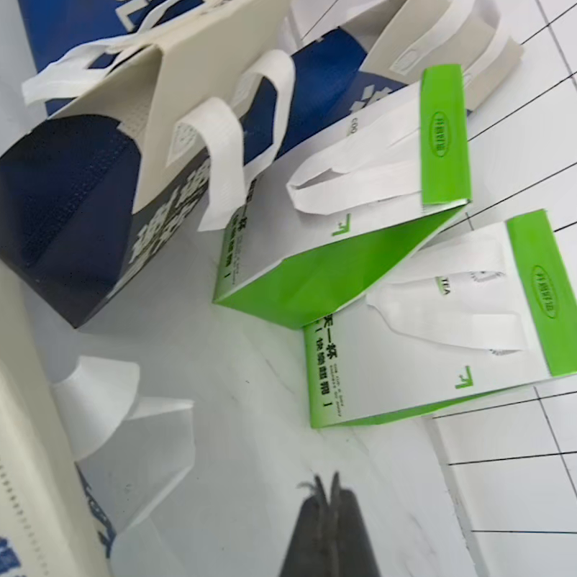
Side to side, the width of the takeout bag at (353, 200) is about 13 cm.
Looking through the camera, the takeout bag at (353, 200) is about 34 cm away.
